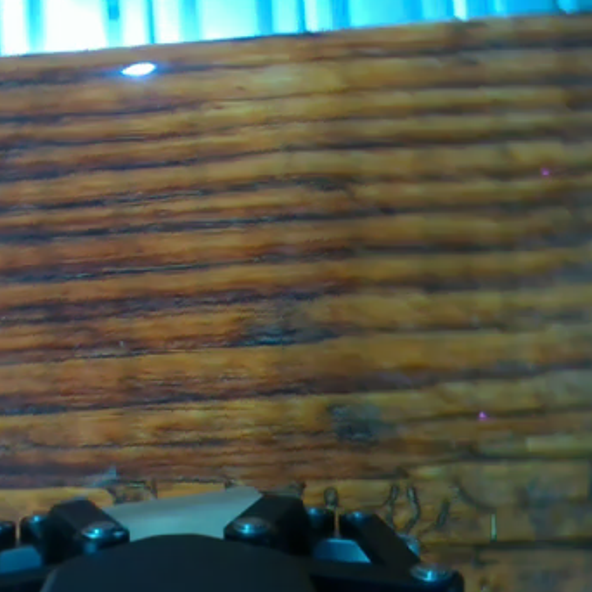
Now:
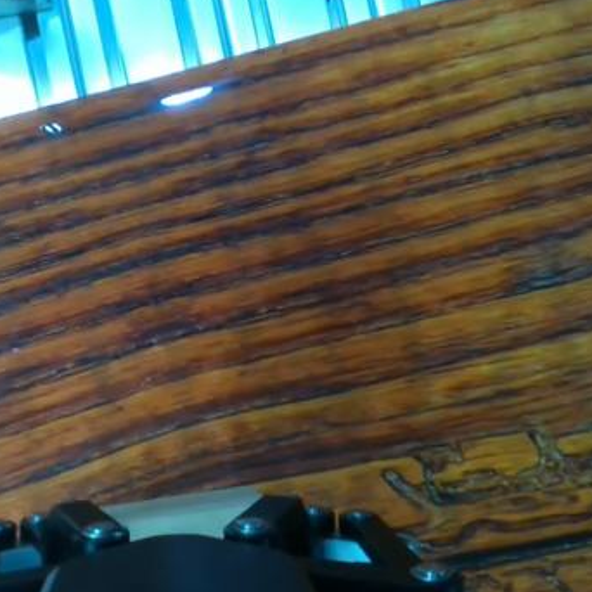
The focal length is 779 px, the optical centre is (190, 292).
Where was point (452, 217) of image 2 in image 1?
[193, 258]
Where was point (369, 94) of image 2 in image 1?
[134, 120]
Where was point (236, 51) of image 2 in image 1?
[4, 51]
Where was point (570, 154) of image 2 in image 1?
[321, 217]
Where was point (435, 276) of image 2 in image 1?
[164, 313]
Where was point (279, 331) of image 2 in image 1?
out of view
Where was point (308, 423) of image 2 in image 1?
[9, 439]
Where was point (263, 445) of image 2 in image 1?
out of view
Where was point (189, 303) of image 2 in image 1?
out of view
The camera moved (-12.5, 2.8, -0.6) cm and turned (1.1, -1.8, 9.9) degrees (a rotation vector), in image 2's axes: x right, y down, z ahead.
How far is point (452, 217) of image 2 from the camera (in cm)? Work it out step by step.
Match in image 1: (193, 258)
Lens distortion: small
Corrected for the turn = (193, 258) rotated by (-1.1, 1.8, -9.9) degrees = (213, 271)
Parallax in x = 213 - 452 = -239 px
Pixels from centre = 213 - 190 = 23 px
Depth = (focal length × move right - pixels from centre × move ahead) / parallax = (779 × (-12.5) - 23 × (-0.6)) / (-239) = (-9737.5 - (-13.8)) / (-239) = -9723.7 / (-239) = 40.7 cm
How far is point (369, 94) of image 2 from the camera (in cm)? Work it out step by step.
Match in image 1: (134, 120)
Lens distortion: small
Corrected for the turn = (134, 120) rotated by (-1.1, 1.8, -9.9) degrees = (131, 146)
Parallax in x = 131 - 369 = -238 px
Pixels from centre = 131 - 190 = -59 px
Depth = (focal length × move right - pixels from centre × move ahead) / parallax = (779 × (-12.5) - (-59) × (-0.6)) / (-238) = (-9737.5 - 35.4) / (-238) = -9772.9 / (-238) = 41.1 cm
